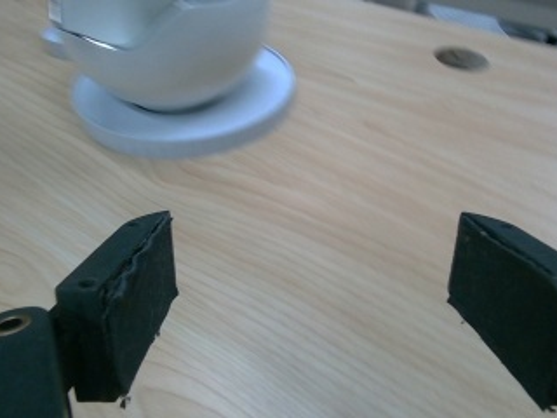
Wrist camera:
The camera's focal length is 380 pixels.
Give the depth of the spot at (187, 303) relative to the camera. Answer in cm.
17.6 centimetres.

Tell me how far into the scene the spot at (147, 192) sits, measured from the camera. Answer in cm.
22.6 centimetres.

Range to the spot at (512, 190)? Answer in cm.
23.2 centimetres.

